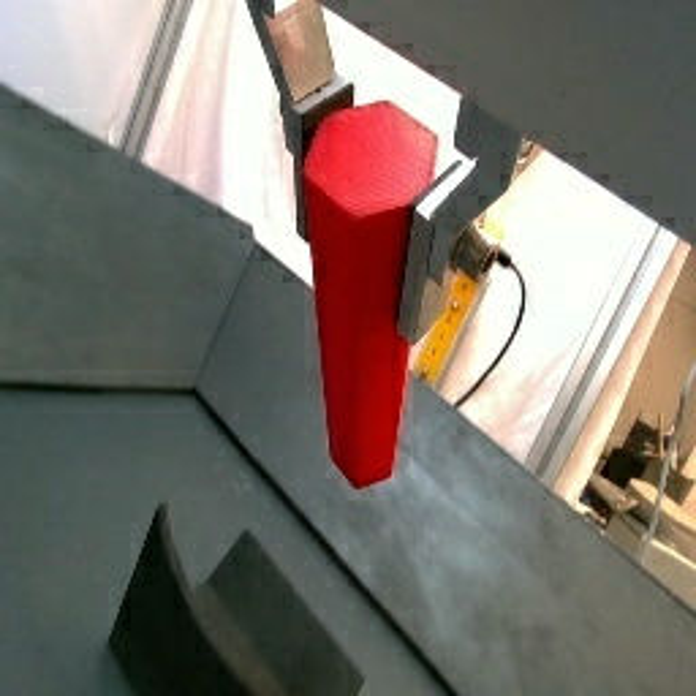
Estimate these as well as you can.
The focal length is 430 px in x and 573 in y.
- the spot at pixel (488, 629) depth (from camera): 39.6 cm
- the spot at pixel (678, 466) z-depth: 349.8 cm
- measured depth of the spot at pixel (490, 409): 59.4 cm
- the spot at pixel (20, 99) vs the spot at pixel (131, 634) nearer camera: the spot at pixel (131, 634)
